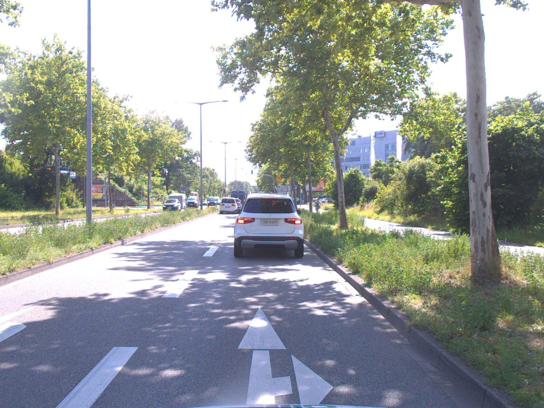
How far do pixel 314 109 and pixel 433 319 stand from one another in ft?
61.7

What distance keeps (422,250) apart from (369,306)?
5.15m

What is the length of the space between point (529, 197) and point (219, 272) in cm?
1673

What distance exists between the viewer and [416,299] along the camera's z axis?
25.0ft

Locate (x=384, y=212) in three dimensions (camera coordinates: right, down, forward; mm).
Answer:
(9501, 687, 46393)

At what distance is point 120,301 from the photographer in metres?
8.06

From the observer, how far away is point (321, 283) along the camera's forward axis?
32.6 ft

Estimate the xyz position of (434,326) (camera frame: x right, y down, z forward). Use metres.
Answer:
(1.73, 1.25, 5.90)

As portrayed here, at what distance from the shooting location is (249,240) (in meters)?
13.4

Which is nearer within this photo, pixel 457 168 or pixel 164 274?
pixel 164 274

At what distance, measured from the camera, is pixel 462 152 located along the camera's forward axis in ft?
82.7

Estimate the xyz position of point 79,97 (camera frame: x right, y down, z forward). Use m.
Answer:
(-12.86, -6.78, 36.44)

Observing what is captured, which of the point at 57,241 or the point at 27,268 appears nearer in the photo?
the point at 27,268

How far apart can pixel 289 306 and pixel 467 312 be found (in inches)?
106

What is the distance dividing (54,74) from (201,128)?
17682 millimetres

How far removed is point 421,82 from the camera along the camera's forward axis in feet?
79.9

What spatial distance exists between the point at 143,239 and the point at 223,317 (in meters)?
13.9

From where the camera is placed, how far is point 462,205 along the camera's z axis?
25259 mm

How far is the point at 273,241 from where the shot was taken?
44.0ft

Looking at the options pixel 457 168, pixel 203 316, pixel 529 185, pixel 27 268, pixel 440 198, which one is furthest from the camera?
pixel 440 198

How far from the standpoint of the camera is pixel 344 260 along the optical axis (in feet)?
39.2

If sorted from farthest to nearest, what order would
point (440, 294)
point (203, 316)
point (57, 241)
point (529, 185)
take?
point (529, 185), point (57, 241), point (440, 294), point (203, 316)

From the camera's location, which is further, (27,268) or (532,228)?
(532,228)
